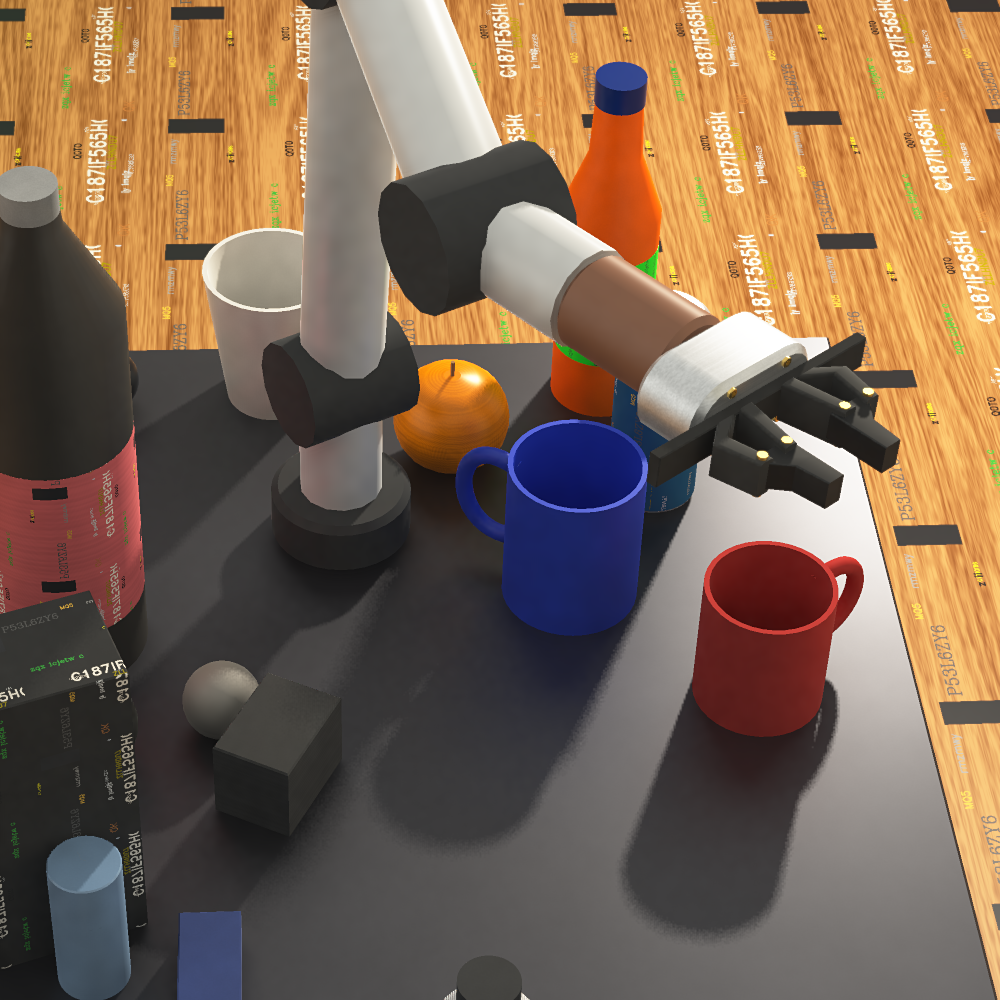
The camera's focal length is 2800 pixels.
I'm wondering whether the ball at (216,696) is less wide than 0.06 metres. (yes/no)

yes

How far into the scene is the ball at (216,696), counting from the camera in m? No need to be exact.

~1.5 metres

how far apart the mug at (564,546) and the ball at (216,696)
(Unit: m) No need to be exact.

~0.2 metres

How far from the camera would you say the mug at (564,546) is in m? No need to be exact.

~1.5 metres

